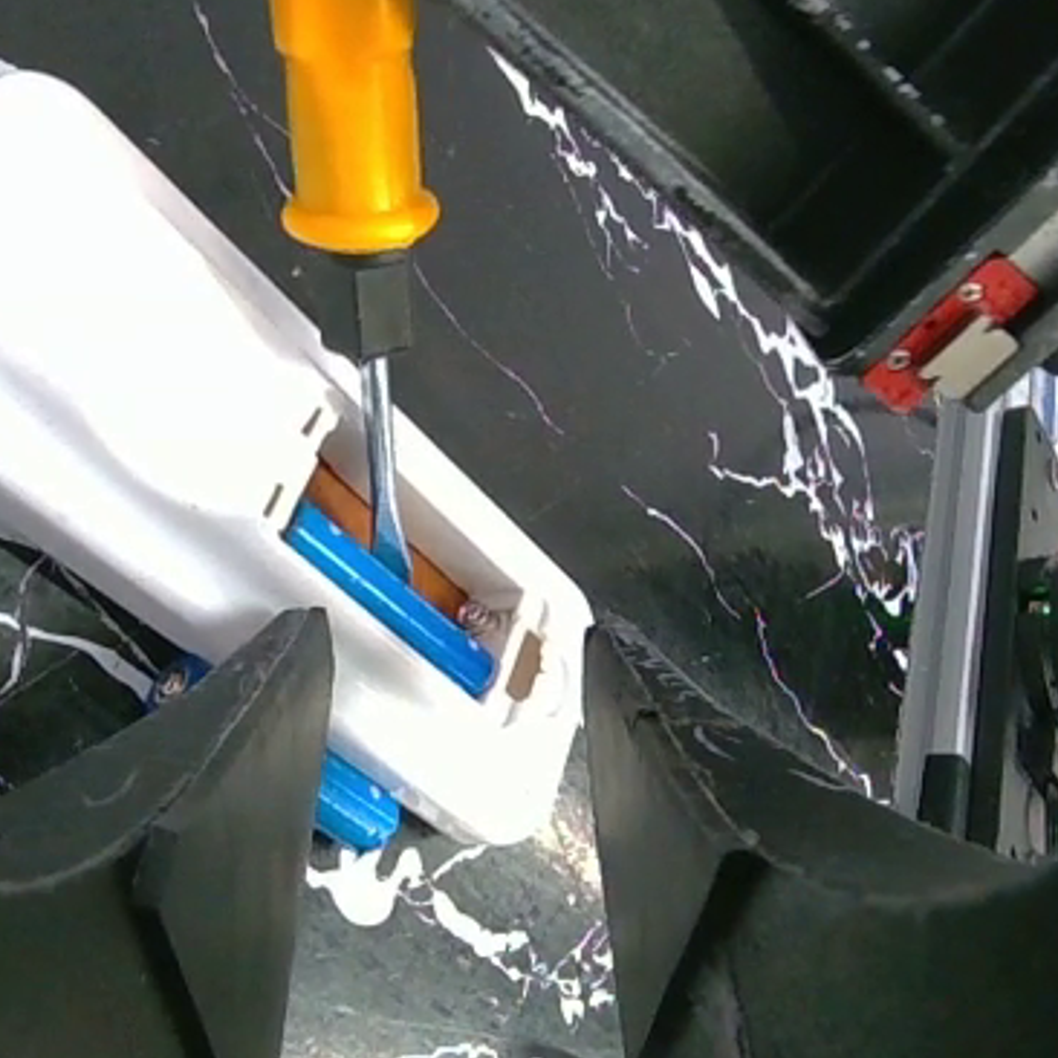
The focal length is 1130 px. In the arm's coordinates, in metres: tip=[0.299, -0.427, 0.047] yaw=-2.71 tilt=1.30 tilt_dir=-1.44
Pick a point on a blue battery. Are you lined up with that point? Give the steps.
Blue battery: pixel (411, 617)
Where the gripper would land if it went straight down: (384, 652)
Error right in the picture ≈ 0.005 m
Error up in the picture ≈ 0.006 m
Picture right, in the arm's axes = (cos(yaw), sin(yaw)) = (cos(-2.71), sin(-2.71)) = (-0.908, -0.418)
Picture up, in the arm's axes = (-sin(yaw), cos(yaw)) = (0.418, -0.908)
Move = error right × picture right + error up × picture up = 0.005 × (-0.908, -0.418) + 0.006 × (0.418, -0.908) = (-0.002, -0.008) m
Target = tip + move = (0.299, -0.427) + (-0.002, -0.008) = (0.297, -0.435) m
Distance to move = √((-0.002)² + (-0.008)²) = 0.008 m
Lined up (within 0.02 m)? 0.008 < 0.02, so yes
